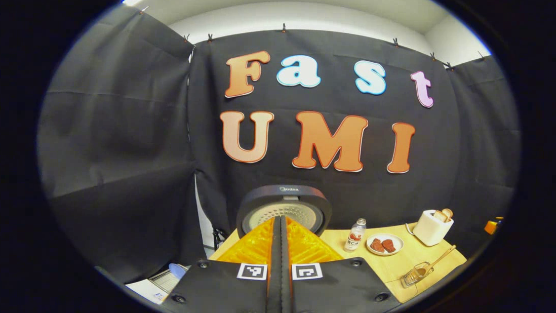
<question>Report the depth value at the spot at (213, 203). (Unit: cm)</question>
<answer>101.3 cm</answer>
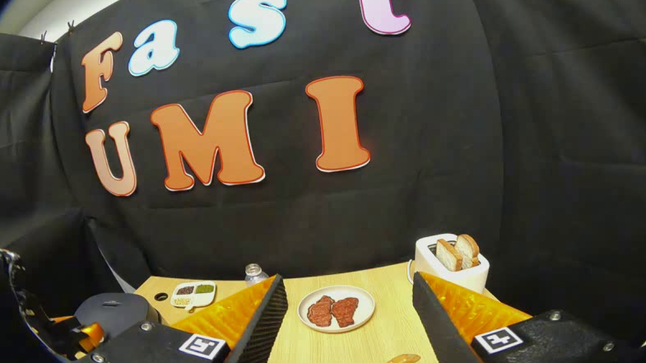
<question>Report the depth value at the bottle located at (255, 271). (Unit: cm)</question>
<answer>59.0 cm</answer>
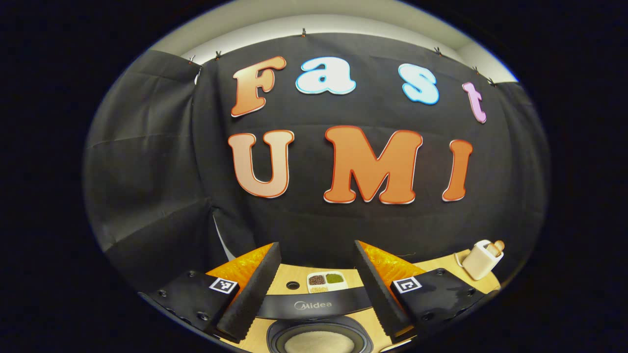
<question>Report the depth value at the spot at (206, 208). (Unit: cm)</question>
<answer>67.1 cm</answer>
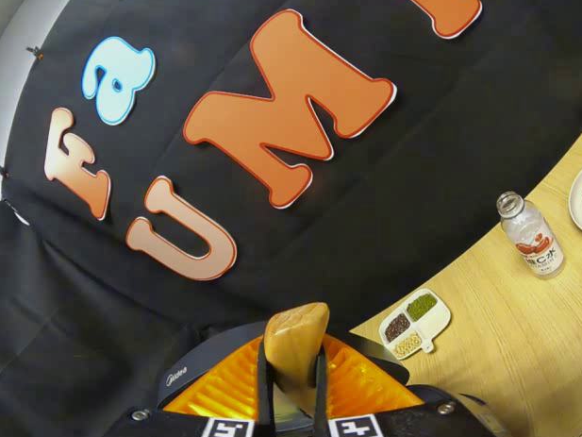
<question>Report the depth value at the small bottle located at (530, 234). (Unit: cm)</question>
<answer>32.2 cm</answer>
